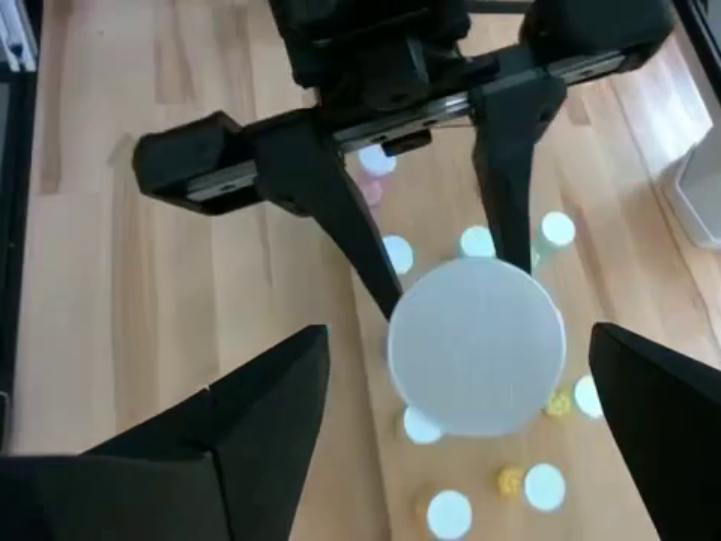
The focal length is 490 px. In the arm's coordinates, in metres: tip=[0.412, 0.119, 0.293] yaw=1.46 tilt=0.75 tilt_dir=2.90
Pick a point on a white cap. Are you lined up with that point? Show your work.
White cap: pixel (449, 508)
Spot straight below the gripper: (463, 357)
Offset right in the picture ≈ 0.029 m (as if seen from straight overhead; perspective puts the point's pixel left of the landing spot)
Offset up in the picture ≈ -0.049 m
Picture right, in the arm's axes = (cos(yaw), sin(yaw)) = (cos(1.46), sin(1.46)) = (0.111, 0.994)
Picture up, in the arm's axes = (-sin(yaw), cos(yaw)) = (-0.994, 0.111)
Move = offset right × picture right + offset up × picture up = 0.029 × (0.111, 0.994) + (-0.049) × (-0.994, 0.111) = (0.052, 0.023) m
New position = tip + move = (0.412, 0.119) + (0.052, 0.023) = (0.464, 0.142) m
Distance to move = √(0.052² + 0.023²) = 0.057 m
Lined up (within 0.02 m)? 0.057 ≥ 0.02, so no
